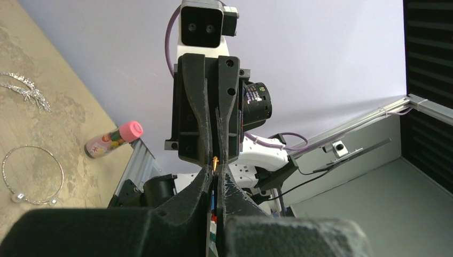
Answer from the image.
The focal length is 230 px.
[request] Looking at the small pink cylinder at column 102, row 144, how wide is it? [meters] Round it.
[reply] 0.04 m
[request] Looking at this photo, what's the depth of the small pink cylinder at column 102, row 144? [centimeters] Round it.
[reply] 52 cm
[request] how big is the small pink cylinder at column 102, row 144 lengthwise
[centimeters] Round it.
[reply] 14 cm
